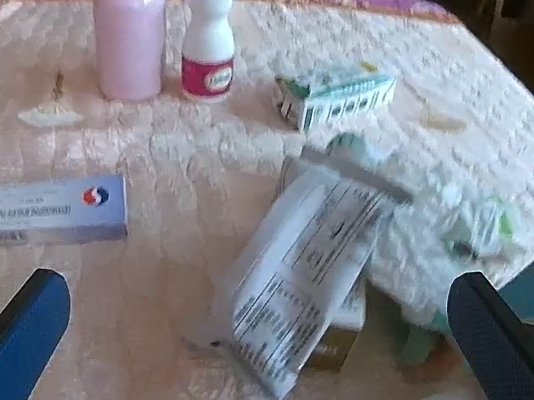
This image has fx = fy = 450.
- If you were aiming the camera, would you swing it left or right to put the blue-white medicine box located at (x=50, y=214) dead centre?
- left
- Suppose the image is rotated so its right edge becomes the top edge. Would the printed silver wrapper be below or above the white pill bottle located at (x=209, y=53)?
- above
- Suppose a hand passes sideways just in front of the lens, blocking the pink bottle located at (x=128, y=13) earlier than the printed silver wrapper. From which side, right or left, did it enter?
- left
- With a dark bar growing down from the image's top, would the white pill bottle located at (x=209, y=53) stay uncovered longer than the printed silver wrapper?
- no
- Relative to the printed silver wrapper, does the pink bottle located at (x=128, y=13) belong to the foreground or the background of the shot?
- the background
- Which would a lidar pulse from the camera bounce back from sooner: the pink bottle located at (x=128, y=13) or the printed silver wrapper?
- the printed silver wrapper
